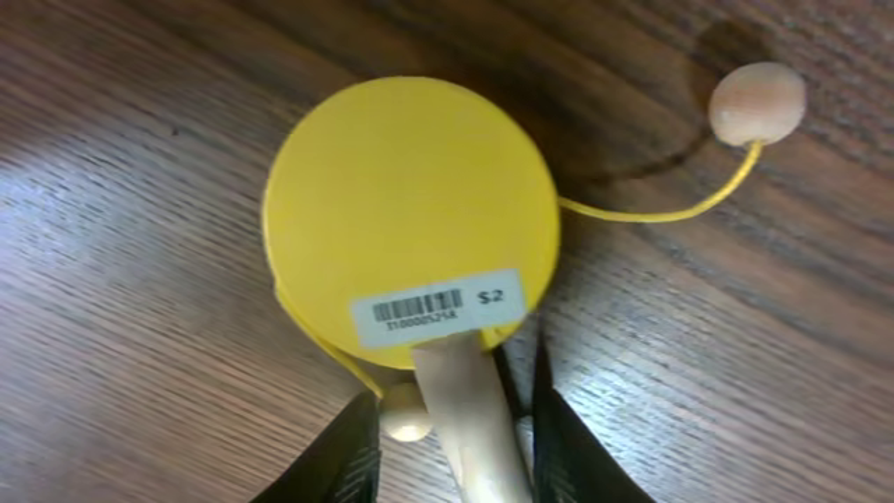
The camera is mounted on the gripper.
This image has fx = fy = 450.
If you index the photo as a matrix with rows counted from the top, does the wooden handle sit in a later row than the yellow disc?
yes
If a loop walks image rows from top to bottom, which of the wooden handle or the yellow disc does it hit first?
the yellow disc
